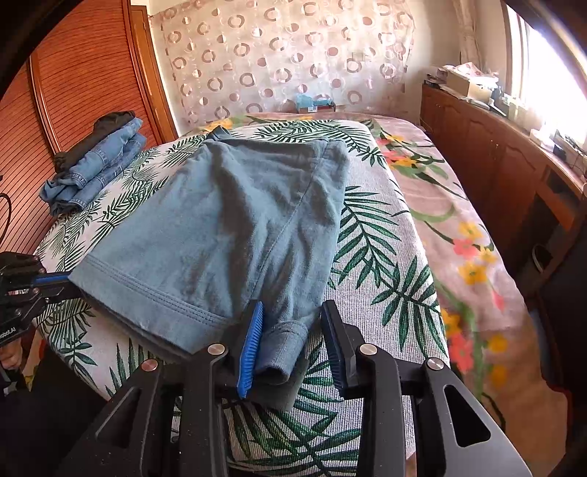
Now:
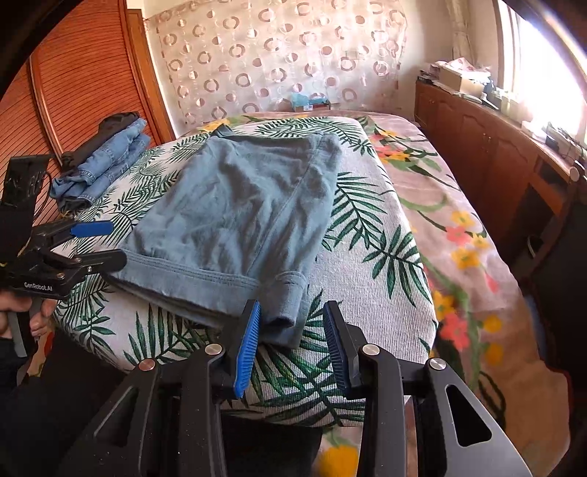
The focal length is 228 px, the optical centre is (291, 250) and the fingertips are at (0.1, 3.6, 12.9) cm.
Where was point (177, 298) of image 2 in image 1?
[156, 335]
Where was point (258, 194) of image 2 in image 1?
[251, 210]
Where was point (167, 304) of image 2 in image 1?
[146, 341]
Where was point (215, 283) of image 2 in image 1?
[201, 324]
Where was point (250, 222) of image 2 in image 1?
[242, 248]
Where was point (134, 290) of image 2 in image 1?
[112, 317]
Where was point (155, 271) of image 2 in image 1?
[135, 297]
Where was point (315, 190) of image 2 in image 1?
[319, 212]
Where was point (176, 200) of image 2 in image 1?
[164, 211]
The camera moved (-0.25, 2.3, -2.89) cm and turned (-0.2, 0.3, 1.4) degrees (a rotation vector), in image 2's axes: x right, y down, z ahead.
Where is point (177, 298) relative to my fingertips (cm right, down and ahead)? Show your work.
Same point in image 1: (156, 335)
Lens distortion: too large to triangulate
Estimated depth ≈ 14.4 cm
Right of the camera ≈ -8.1 cm
Down from the camera ≈ 3.4 cm
Offset = (right, down, depth) − fingertips = (-8.1, 3.4, 14.4) − (0.1, 3.6, 12.9) = (-8.2, -0.2, 1.5) cm
Between the fingers? no
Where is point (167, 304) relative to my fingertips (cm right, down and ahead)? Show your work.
Same point in image 1: (146, 341)
Lens distortion: too large to triangulate
Estimated depth ≈ 14.9 cm
Right of the camera ≈ -9.4 cm
Down from the camera ≈ 4.1 cm
Offset = (right, down, depth) − fingertips = (-9.4, 4.1, 14.9) − (0.1, 3.6, 12.9) = (-9.5, 0.5, 2.0) cm
Between the fingers? no
